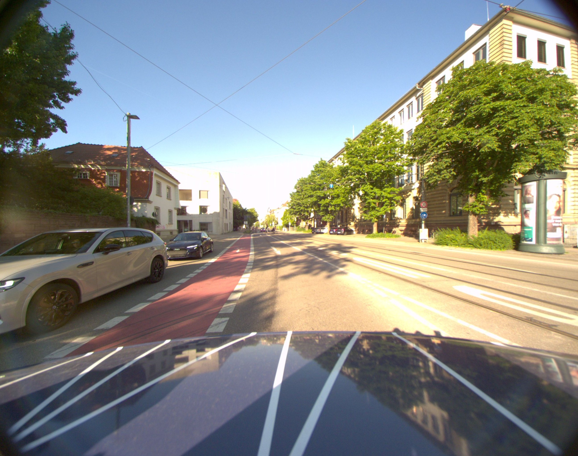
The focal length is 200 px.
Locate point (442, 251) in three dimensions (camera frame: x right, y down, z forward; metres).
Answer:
(9.91, 1.41, 13.21)

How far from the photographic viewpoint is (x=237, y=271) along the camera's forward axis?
26.0 feet

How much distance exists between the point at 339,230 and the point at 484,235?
934 inches

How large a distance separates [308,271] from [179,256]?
20.7ft

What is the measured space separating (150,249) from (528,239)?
18372 millimetres

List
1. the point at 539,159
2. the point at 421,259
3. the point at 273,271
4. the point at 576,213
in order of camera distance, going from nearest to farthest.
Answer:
the point at 273,271 < the point at 421,259 < the point at 539,159 < the point at 576,213

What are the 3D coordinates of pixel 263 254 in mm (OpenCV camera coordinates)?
(-1671, 1495, 12462)

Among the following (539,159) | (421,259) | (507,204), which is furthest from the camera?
(507,204)

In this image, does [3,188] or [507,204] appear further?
[507,204]

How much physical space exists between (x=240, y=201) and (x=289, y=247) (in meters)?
66.8

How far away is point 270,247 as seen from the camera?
1607 cm

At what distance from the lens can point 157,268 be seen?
20.4 ft

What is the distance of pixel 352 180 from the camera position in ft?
77.1

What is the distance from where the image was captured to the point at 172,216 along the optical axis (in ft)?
91.4

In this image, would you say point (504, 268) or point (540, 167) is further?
point (540, 167)

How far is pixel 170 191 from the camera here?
27.2m

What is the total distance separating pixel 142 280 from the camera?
5.41m

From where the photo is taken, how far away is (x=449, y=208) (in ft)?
72.2

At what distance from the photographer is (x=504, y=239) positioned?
12.7m

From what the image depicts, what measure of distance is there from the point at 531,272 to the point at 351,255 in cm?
666

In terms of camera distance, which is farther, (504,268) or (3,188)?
(3,188)

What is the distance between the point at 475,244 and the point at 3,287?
1954 cm

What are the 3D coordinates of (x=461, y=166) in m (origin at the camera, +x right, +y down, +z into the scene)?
(12.57, -4.70, 14.86)
